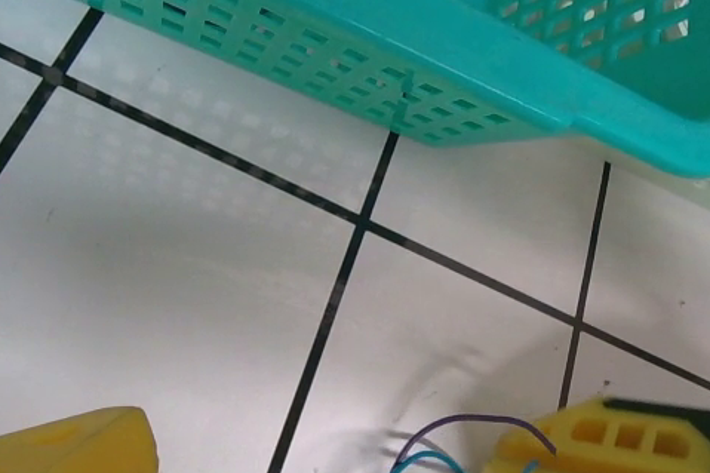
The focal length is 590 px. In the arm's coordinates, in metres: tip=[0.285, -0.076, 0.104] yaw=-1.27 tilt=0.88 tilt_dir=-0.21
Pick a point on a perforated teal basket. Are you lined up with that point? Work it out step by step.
Perforated teal basket: pixel (455, 3)
Spot straight below the gripper: (274, 414)
Gap right in the picture ≈ -0.005 m (measured parallel to the ground, though from here the point appears right of the landing spot)
Gap up in the picture ≈ 0.072 m
Picture right, in the arm's axes = (cos(yaw), sin(yaw)) = (cos(-1.27), sin(-1.27)) = (0.296, -0.955)
Picture up, in the arm's axes = (-sin(yaw), cos(yaw)) = (0.955, 0.296)
Move = gap right · picture right + gap up · picture up = -0.005 · (0.296, -0.955) + 0.072 · (0.955, 0.296) = (0.067, 0.026) m
New position = tip + move = (0.285, -0.076) + (0.067, 0.026) = (0.352, -0.050) m
Distance to move = √(0.067² + 0.026²) = 0.072 m
Lined up (within 0.02 m)? 0.072 ≥ 0.02, so no
